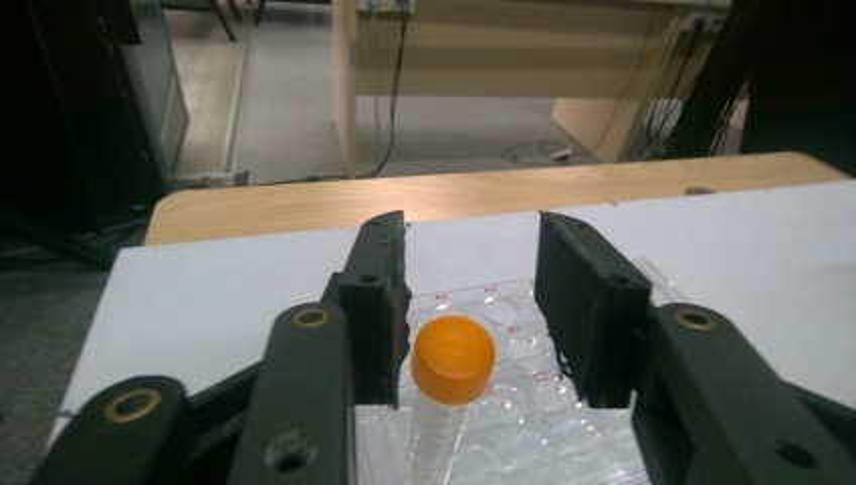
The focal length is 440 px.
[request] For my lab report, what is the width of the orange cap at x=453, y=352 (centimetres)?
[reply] Something like 2.0 cm.
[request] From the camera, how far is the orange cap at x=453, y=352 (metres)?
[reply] About 0.110 m.
